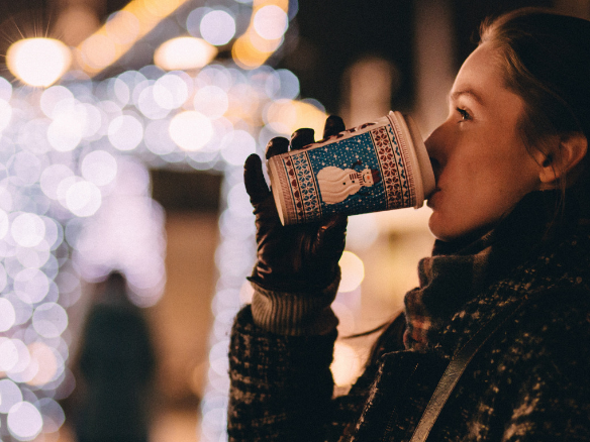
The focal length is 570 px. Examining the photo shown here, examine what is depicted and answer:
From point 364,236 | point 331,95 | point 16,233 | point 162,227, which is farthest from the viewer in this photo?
point 331,95

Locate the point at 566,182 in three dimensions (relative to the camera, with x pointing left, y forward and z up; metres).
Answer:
(-0.43, 0.91, 0.06)

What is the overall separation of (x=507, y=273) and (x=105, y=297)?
3.30m

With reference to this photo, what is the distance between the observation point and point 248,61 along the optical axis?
188 inches

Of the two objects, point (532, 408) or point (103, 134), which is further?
point (103, 134)

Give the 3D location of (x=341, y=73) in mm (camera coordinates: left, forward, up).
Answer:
(-742, 8967, 2338)

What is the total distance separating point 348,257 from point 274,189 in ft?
24.0

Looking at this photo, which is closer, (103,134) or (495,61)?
(495,61)

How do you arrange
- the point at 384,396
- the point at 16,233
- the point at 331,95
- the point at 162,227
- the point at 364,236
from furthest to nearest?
the point at 331,95, the point at 364,236, the point at 162,227, the point at 16,233, the point at 384,396

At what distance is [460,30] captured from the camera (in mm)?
5621

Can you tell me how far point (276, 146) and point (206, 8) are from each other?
337cm

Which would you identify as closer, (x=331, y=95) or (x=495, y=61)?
(x=495, y=61)

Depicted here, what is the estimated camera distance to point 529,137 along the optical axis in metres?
0.91

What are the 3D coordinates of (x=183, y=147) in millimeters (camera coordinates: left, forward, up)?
(1050, 5358, 690)

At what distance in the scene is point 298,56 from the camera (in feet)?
25.8

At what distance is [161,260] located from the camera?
629cm

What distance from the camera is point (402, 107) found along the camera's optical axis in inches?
320

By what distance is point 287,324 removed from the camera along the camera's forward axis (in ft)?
3.52

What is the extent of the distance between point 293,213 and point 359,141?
170 mm

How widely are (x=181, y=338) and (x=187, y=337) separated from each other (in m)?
0.08

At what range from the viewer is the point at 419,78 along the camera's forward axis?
22.7 ft

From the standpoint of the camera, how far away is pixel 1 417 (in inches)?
180

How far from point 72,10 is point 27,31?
3.02 feet
